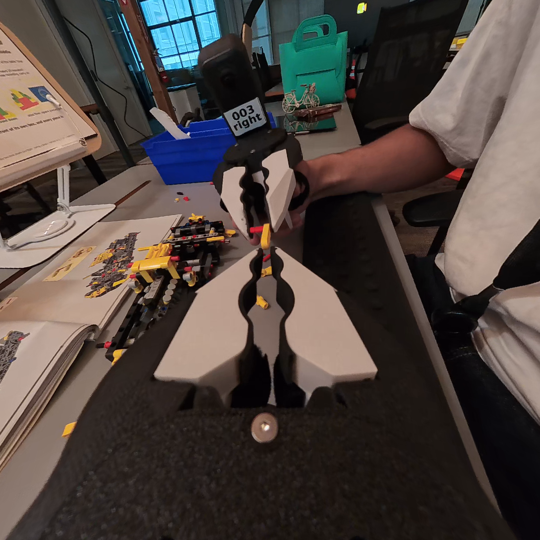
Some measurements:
The spot at (168, 296) appears at a camera distance of twenty-three centimetres.
In camera coordinates, the spot at (356, 30) has a depth of four hundred thirty-five centimetres.
The scene depth at the spot at (323, 2) is four hundred eighty-four centimetres.
The distance from the camera to the spot at (209, 440) is five centimetres.
The z-distance from the camera to the spot at (426, 155) is thirty centimetres.
The estimated depth of the spot at (133, 287) from the camera is twenty-five centimetres.
